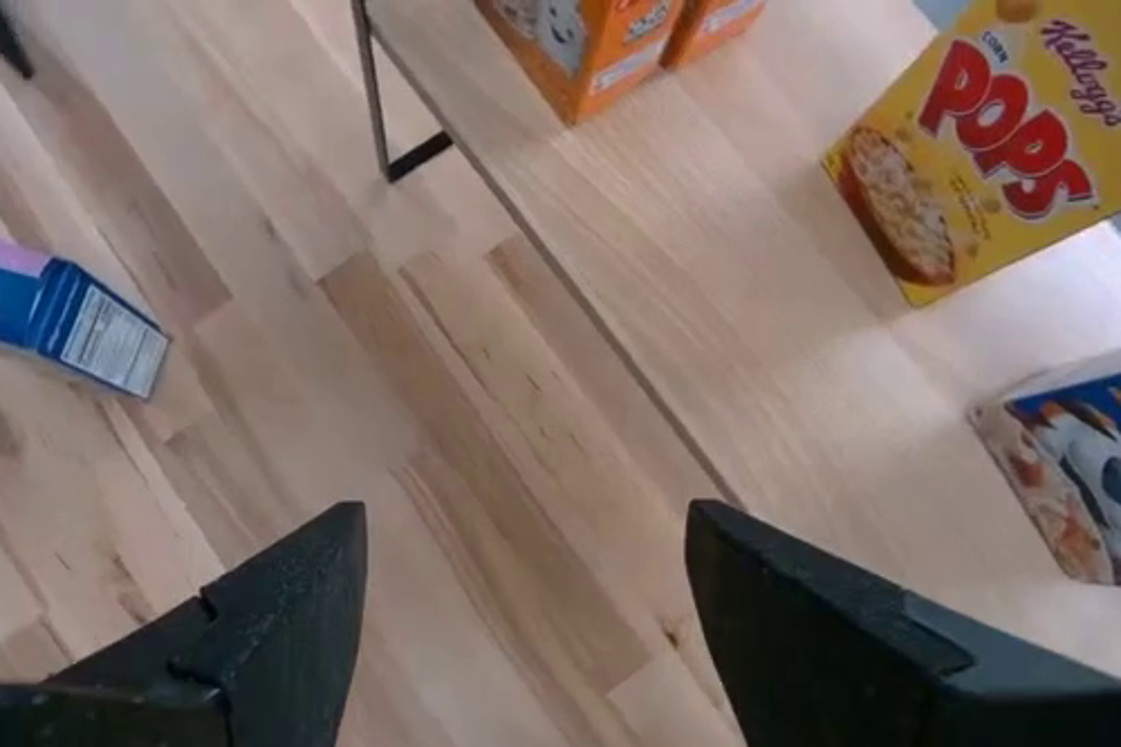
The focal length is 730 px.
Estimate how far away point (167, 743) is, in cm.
5.1
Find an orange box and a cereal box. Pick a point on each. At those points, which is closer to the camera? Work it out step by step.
Orange box: at (584, 43), depth ~ 24.7 cm
Cereal box: at (16, 299), depth ~ 29.7 cm
Compare the depths: 24.7 < 29.7
Answer: orange box
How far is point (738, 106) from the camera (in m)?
0.297
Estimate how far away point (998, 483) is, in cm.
27.2
